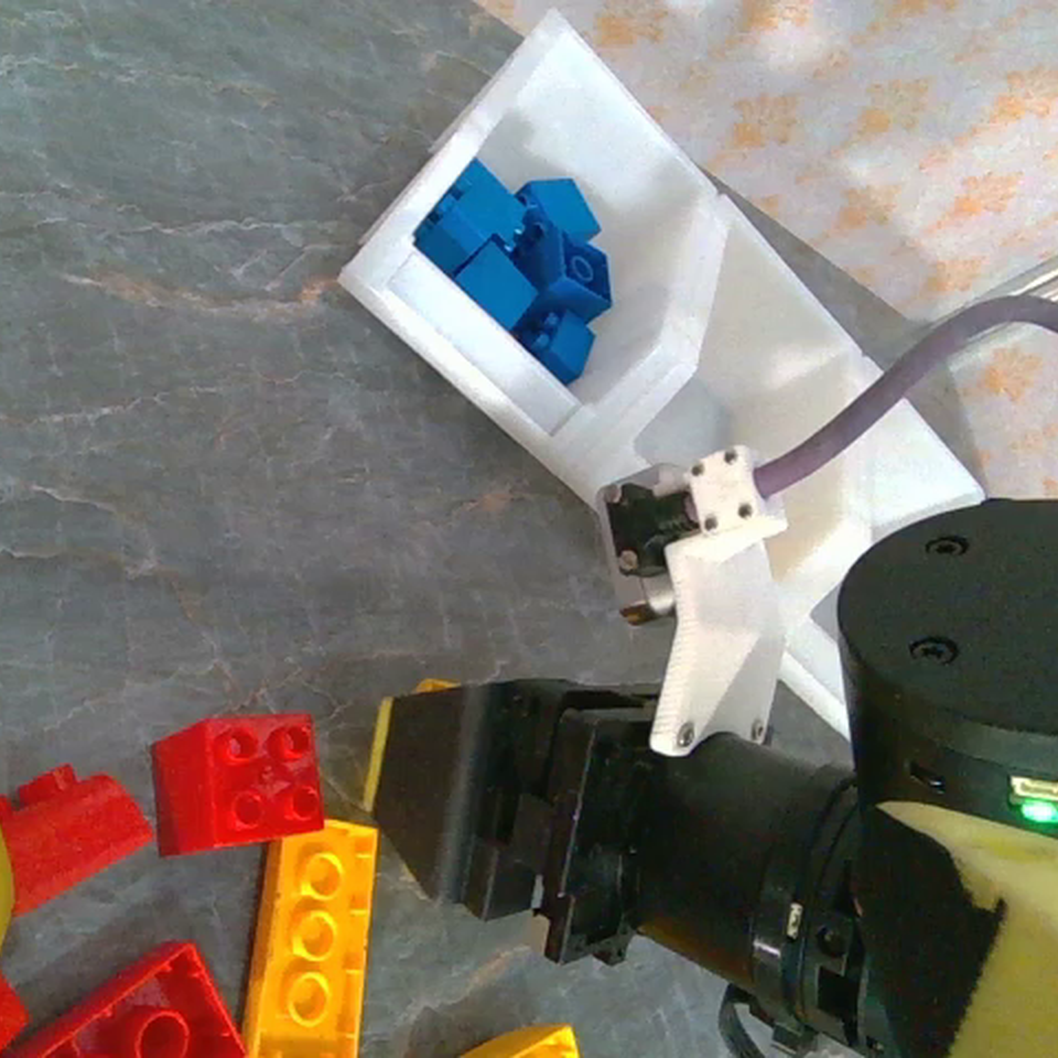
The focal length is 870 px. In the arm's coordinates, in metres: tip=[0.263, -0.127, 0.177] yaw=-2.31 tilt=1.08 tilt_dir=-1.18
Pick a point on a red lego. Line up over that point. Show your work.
Red lego: at (236, 776)
Going straight down, the gripper lands at: (17, 920)
Error right in the image ≈ 0.038 m
Error up in the image ≈ 0.034 m
Image right, in the arm's axes = (cos(yaw), sin(yaw)) = (cos(-2.31), sin(-2.31)) = (-0.674, -0.739)
Image up, in the arm's axes = (-sin(yaw), cos(yaw)) = (0.739, -0.674)
Move = error right × image right + error up × image up = 0.038 × (-0.674, -0.739) + 0.034 × (0.739, -0.674) = (0.000, -0.051) m
Goal = tip + move = (0.263, -0.127) + (0.000, -0.051) = (0.263, -0.178) m
Distance to move = √(0.000² + (-0.051)²) = 0.051 m
Lined up before moving (within 0.02 m)? 0.051 ≥ 0.02, so no
